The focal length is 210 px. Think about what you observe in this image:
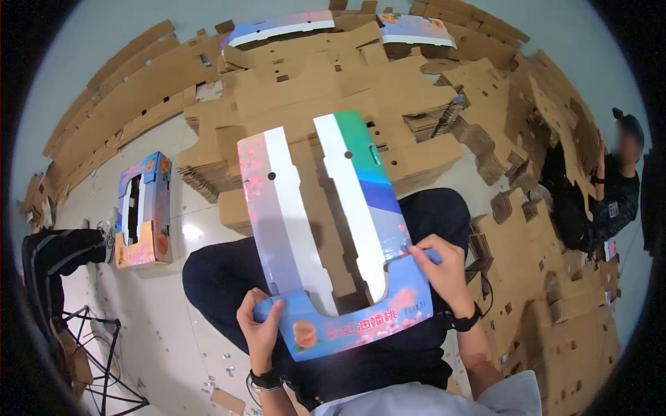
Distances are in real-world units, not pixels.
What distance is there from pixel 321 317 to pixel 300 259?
3.84 inches

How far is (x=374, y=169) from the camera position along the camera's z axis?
35.7 centimetres

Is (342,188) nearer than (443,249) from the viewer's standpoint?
No

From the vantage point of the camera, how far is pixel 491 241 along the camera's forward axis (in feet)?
1.69

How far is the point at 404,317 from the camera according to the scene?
0.30 m

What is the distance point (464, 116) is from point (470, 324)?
2.582 ft

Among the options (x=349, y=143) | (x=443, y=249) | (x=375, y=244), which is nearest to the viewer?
(x=443, y=249)

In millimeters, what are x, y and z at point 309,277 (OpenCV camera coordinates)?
(-38, 114, 310)

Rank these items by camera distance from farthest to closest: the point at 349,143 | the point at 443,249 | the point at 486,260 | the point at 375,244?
the point at 486,260
the point at 349,143
the point at 375,244
the point at 443,249

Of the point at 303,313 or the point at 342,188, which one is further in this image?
the point at 342,188

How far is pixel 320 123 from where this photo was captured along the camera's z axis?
0.37 meters

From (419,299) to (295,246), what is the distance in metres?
0.22

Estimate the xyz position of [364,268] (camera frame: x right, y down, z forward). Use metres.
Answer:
(0.048, 0.101, 0.321)

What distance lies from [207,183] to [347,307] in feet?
1.60

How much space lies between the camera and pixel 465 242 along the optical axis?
14.89 inches

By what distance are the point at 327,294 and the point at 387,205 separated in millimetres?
171

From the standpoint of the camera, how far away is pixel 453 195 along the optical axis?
410 mm

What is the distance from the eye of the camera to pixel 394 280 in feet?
1.00

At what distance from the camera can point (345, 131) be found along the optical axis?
0.37m

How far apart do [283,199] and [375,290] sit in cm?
20.8

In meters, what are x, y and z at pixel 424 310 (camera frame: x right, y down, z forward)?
(0.151, 0.179, 0.300)

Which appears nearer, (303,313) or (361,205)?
(303,313)

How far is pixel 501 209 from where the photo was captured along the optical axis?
58.6cm
